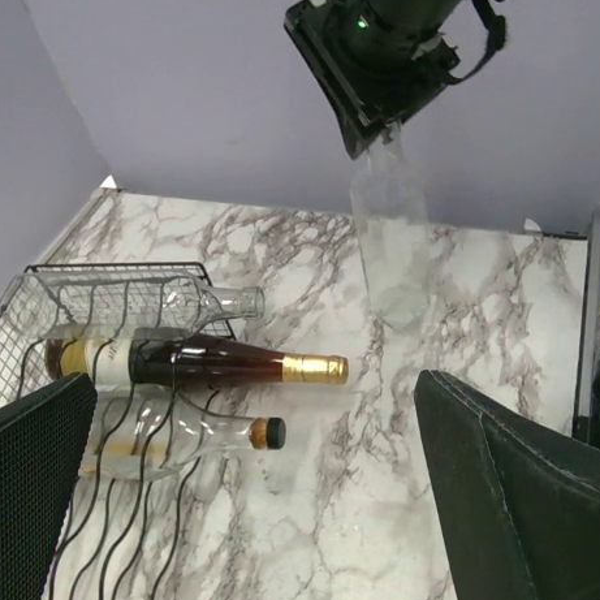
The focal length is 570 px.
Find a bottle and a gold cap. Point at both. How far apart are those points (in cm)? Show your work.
Bottle: at (208, 361), depth ≈ 57.3 cm
Gold cap: at (309, 367), depth ≈ 55.8 cm
Offset in the image plane ≈ 10.1 cm
Depth offset = 57.3 − 55.8 = 1.5 cm
Straight-line distance = √(offset in the image plane² + depth offset²) = √(10.1² + 1.5²) = 10.2 cm
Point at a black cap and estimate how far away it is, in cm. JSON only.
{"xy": [277, 430], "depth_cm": 49.9}
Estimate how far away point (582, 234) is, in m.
0.718
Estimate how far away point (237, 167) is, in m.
0.847
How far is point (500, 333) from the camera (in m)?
0.604
